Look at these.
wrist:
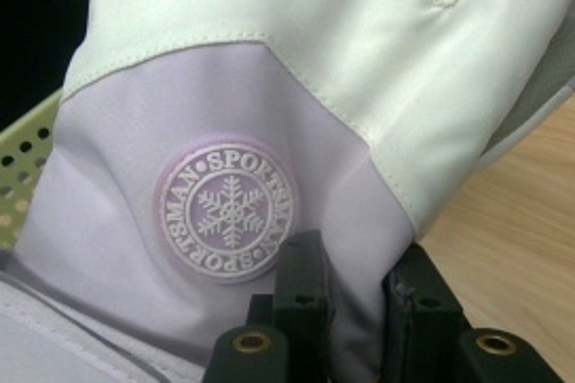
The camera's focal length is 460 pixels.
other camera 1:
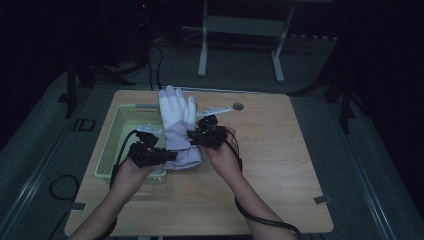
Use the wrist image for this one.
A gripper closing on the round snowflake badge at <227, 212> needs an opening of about 0.026 meters.
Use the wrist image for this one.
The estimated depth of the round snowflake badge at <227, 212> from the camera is 0.088 meters.
